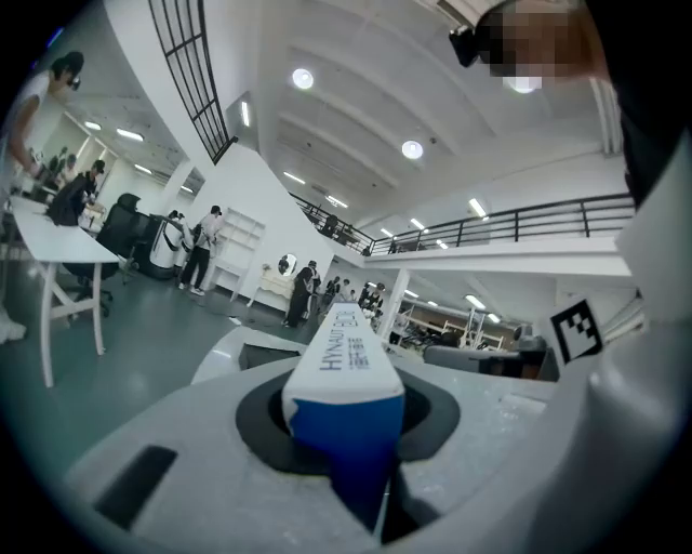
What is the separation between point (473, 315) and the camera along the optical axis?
238.3 cm

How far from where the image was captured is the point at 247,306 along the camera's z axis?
322.3 centimetres

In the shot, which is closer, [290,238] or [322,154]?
[290,238]

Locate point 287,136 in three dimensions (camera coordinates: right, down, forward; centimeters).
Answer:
(-238.3, -555.7, 531.3)

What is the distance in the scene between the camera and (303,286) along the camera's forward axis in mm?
3306

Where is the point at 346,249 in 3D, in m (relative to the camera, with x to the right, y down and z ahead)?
(0.039, -0.912, 6.272)

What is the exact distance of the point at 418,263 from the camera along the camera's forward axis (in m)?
3.976

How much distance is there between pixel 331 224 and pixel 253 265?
361.9 centimetres

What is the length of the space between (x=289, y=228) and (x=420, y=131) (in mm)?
4785

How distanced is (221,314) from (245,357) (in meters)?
2.521

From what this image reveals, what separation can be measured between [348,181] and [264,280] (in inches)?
239.26

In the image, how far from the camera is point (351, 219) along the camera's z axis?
9.621 metres

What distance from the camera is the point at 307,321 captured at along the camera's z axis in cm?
425.3

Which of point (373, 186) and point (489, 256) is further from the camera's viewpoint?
point (373, 186)

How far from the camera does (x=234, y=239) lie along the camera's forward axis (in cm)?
329.4

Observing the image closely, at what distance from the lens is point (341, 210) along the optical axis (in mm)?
9346

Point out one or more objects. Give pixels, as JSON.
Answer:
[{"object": "box", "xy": [345, 373]}]

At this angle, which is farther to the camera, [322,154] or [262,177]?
[322,154]
